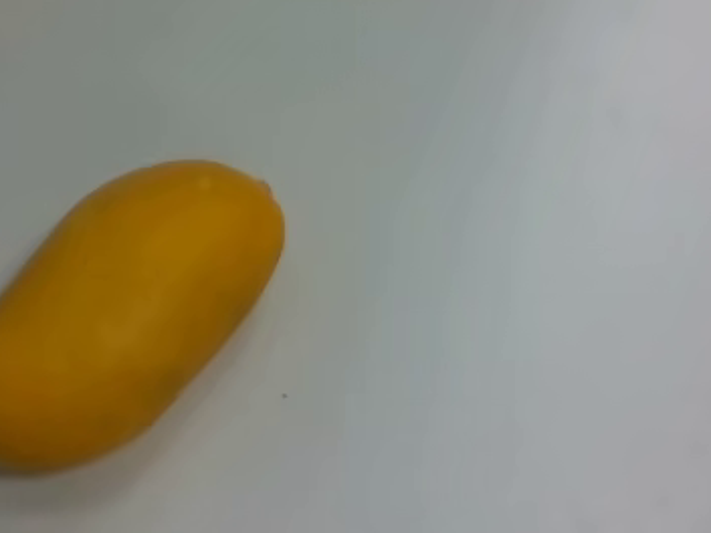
<question>Which lies at the greater depth: the point at x=562, y=65 or the yellow mango at x=112, y=313?</question>
<answer>The point at x=562, y=65.</answer>
<question>the depth at the point at x=205, y=469? No need to be exact.</question>
<answer>277mm.</answer>
<question>Depth of the point at x=265, y=418 from the viewer? No need to be exact.</question>
<answer>285mm.</answer>
